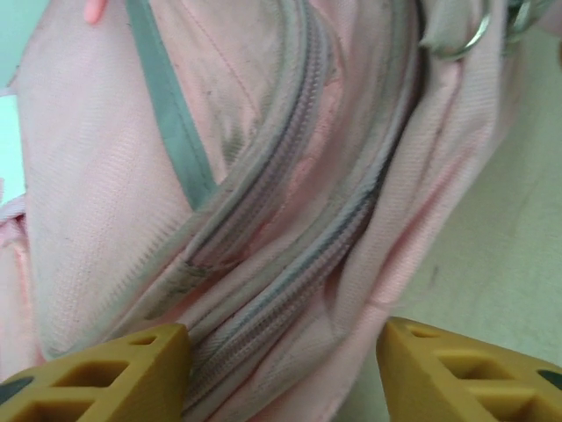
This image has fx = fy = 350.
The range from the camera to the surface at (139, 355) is 7.2 centimeters.
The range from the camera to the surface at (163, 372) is 7.7 centimeters.
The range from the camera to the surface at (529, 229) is 14.9 centimeters.
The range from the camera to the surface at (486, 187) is 16.2 centimeters.
